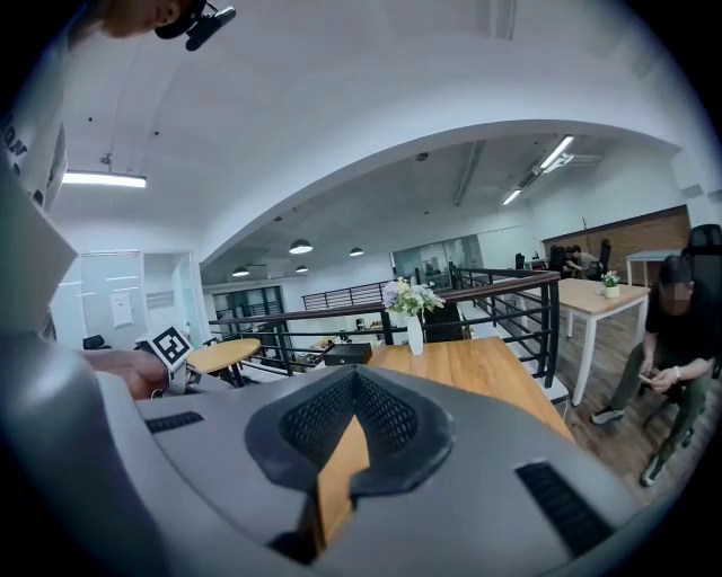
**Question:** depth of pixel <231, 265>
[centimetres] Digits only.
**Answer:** 532

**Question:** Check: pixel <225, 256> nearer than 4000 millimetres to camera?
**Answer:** nope

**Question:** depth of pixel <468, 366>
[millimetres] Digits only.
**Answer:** 608

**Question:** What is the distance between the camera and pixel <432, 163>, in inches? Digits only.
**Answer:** 131

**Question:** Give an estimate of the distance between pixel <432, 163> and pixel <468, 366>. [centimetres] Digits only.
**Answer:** 440

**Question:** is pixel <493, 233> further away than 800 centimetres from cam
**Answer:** nope

